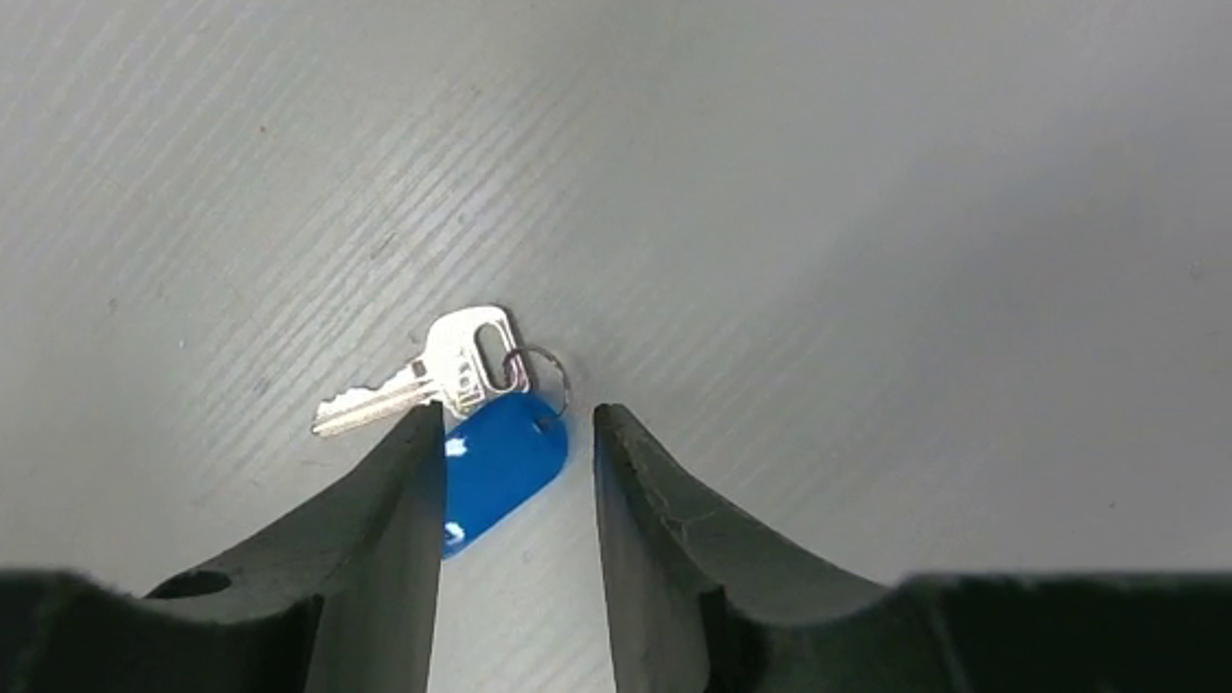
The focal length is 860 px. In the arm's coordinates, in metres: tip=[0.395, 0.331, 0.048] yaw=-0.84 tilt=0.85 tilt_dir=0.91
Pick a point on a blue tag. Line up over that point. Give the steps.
Blue tag: pixel (509, 450)
Where the gripper would land: (554, 390)
Gap right in the picture ≈ -0.009 m
Gap up in the picture ≈ -0.013 m
Picture right, in the arm's axes = (cos(yaw), sin(yaw)) = (cos(-0.84), sin(-0.84)) = (0.667, -0.745)
Picture up, in the arm's axes = (-sin(yaw), cos(yaw)) = (0.745, 0.667)
Move = gap right · picture right + gap up · picture up = -0.009 · (0.667, -0.745) + (-0.013) · (0.745, 0.667) = (-0.016, -0.002) m
Goal = tip + move = (0.395, 0.331) + (-0.016, -0.002) = (0.379, 0.329) m
Length of the move = √((-0.016)² + (-0.002)²) = 0.016 m
Lined up already (within 0.02 m)? 0.016 < 0.02, so yes
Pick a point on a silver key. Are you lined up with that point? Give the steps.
Silver key: pixel (450, 373)
Where the gripper would land: (554, 390)
Gap right in the picture ≈ -0.024 m
Gap up in the picture ≈ 0.003 m
Picture right, in the arm's axes = (cos(yaw), sin(yaw)) = (cos(-0.84), sin(-0.84)) = (0.667, -0.745)
Picture up, in the arm's axes = (-sin(yaw), cos(yaw)) = (0.745, 0.667)
Move = gap right · picture right + gap up · picture up = -0.024 · (0.667, -0.745) + 0.003 · (0.745, 0.667) = (-0.014, 0.020) m
Goal = tip + move = (0.395, 0.331) + (-0.014, 0.020) = (0.381, 0.351) m
Length of the move = √((-0.014)² + 0.020²) = 0.024 m
Lined up (within 0.02 m)? 0.024 ≥ 0.02, so no
